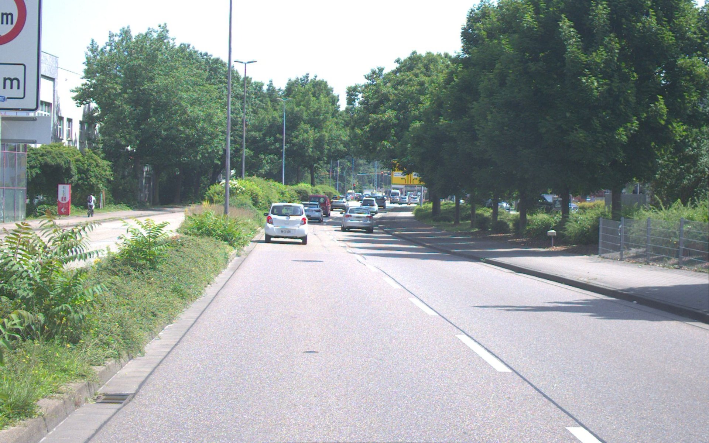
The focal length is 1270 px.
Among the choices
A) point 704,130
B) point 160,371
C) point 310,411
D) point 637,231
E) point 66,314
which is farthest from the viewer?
point 704,130

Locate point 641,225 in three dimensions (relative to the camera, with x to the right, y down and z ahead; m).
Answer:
(7.36, 0.22, 32.18)

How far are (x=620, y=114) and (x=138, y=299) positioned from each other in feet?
80.1

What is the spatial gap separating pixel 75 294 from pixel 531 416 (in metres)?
4.06

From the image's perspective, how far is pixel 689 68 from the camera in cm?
3762

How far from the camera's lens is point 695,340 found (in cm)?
1477

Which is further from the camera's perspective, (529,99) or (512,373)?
(529,99)

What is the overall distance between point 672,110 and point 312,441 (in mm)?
30919

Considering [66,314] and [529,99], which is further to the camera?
[529,99]

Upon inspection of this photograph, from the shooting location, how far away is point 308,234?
46.7 m

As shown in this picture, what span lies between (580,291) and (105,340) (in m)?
13.6

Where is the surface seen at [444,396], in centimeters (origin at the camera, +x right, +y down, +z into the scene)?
(74, 143, 1013)

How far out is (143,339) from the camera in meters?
12.2

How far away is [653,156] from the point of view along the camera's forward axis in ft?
126

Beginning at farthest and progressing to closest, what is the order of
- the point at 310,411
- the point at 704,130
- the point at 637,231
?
the point at 704,130 → the point at 637,231 → the point at 310,411

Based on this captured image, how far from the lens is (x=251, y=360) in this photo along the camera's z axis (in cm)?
1229

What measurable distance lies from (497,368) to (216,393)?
299 cm

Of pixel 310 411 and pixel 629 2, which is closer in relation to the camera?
pixel 310 411

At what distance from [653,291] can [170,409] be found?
44.2 feet

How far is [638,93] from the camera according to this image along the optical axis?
37.0 meters

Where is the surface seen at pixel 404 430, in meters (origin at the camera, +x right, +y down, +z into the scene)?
(0.36, 1.46, 8.68)

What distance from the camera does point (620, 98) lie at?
37.1 m

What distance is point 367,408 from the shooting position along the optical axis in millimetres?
9550
